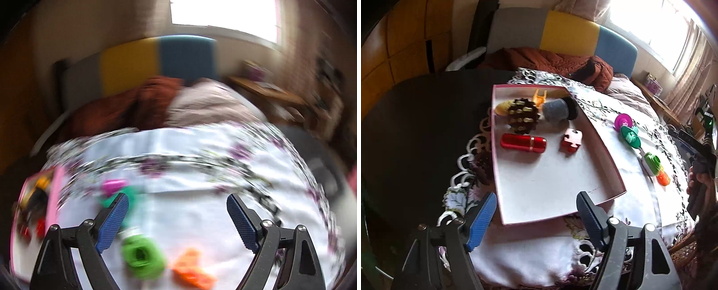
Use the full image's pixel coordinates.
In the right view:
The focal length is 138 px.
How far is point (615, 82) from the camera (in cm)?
64.2
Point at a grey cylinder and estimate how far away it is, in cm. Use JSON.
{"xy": [557, 109], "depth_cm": 25.1}
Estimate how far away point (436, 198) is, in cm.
15.8
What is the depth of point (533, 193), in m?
0.190
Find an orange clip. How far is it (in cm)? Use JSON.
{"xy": [539, 97], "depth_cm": 28.2}
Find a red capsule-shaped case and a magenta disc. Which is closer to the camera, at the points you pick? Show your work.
Red capsule-shaped case: pixel (523, 143), depth ~ 21.0 cm
Magenta disc: pixel (624, 120), depth ~ 31.7 cm
Compare the depths: 21.0 < 31.7
Closer to the camera: red capsule-shaped case
